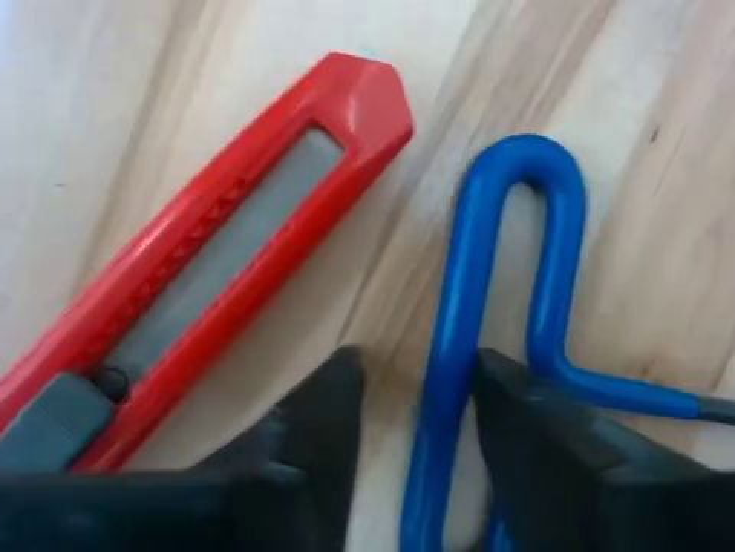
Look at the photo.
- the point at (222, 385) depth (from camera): 0.094 metres
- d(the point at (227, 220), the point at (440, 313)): 0.041 metres
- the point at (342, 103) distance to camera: 0.081 metres
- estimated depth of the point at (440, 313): 0.091 metres
